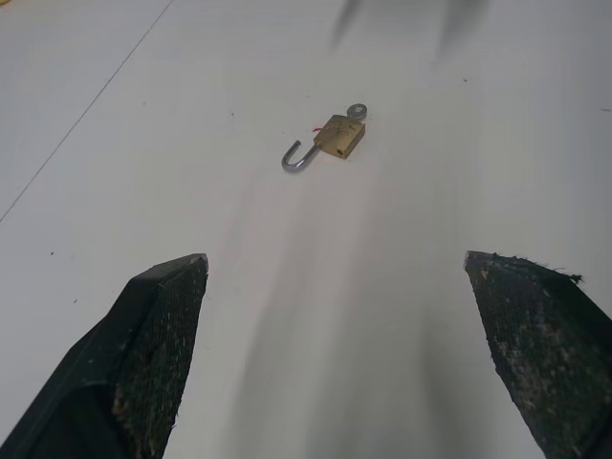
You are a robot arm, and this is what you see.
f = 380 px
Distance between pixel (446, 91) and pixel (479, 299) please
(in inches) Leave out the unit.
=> 8
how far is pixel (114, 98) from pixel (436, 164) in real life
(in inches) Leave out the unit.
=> 12
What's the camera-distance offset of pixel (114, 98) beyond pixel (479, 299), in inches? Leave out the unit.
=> 10
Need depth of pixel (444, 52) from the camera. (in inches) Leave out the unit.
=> 11
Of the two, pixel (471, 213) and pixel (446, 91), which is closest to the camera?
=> pixel (471, 213)
